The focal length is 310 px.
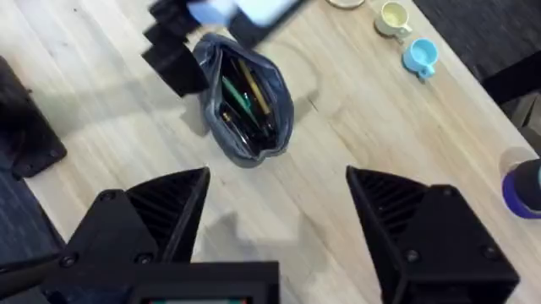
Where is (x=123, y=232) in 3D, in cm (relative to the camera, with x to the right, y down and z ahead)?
(-6.0, 3.4, 12.2)

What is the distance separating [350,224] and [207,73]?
345 millimetres

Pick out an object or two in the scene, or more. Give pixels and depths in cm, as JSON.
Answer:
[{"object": "blue cup", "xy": [420, 56], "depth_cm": 59.1}, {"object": "bag", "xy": [246, 101], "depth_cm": 50.3}, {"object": "yellow cup", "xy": [393, 18], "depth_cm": 59.6}]

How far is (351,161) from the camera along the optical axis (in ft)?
1.806

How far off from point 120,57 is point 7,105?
175 millimetres

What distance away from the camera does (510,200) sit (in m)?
0.567

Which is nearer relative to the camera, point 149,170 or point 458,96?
point 149,170

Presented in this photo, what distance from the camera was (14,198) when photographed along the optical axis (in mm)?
1248

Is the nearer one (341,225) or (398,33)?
(341,225)

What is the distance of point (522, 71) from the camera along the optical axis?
1.343m

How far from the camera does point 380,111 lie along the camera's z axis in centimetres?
57.8

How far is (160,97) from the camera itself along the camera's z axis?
0.525 m

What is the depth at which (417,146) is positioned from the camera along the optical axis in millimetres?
575

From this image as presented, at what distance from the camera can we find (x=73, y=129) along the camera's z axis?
494 millimetres

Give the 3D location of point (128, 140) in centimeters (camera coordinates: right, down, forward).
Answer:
(-23.8, -1.2, 50.3)

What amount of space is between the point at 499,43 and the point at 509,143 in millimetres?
1530

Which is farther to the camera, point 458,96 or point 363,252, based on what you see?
point 458,96

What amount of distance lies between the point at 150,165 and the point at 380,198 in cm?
43.4
